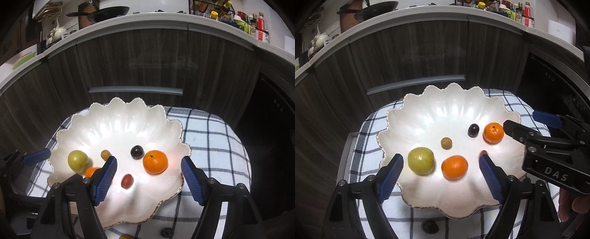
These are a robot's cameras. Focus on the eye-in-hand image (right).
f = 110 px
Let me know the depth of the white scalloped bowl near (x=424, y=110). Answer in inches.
Roughly 10.8 in.
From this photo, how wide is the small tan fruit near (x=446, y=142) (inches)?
Roughly 0.9 in.
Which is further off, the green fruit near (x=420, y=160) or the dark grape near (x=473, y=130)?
The dark grape.
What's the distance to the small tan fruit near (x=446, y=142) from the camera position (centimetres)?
Roughly 22.1 cm.
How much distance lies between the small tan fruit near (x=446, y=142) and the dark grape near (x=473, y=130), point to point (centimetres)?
Roughly 6.5 cm.
